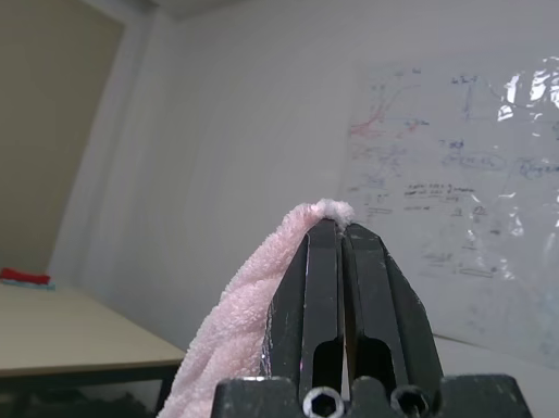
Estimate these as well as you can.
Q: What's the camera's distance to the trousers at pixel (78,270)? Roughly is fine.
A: Trousers not found
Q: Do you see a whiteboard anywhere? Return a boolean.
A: True
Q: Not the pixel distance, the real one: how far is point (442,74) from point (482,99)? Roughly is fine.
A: 0.2 m
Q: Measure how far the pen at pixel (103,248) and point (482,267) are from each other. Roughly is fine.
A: Not in this picture
